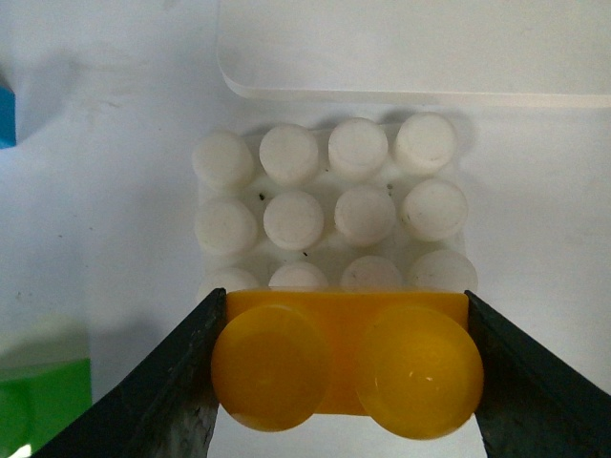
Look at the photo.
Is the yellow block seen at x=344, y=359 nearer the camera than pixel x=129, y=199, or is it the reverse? yellow block seen at x=344, y=359
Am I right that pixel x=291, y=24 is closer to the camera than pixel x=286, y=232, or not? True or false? False.
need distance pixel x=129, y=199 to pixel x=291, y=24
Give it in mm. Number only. 126
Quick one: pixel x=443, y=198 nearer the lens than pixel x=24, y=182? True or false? True.
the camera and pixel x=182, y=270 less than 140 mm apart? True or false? False.
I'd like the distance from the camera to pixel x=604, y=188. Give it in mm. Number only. 189
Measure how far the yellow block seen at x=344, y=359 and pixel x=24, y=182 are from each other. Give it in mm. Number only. 198
